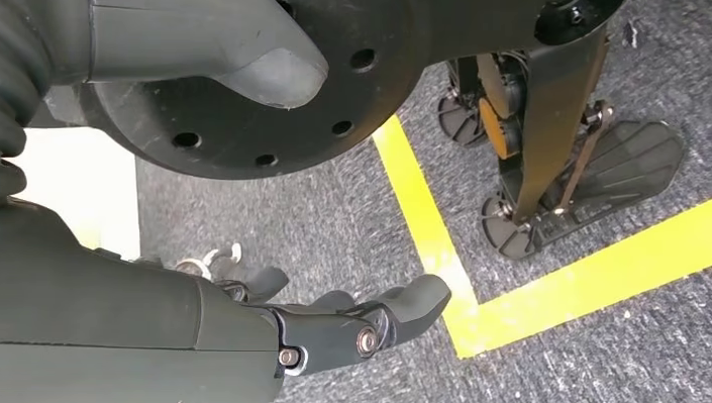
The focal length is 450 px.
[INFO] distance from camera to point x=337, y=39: 14.2cm.
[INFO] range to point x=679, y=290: 57.4cm.
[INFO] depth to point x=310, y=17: 13.2cm.
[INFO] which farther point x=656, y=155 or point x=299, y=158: Point x=656, y=155.
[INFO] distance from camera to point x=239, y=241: 117.0cm.
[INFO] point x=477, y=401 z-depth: 71.8cm.
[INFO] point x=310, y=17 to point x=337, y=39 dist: 1.3cm.
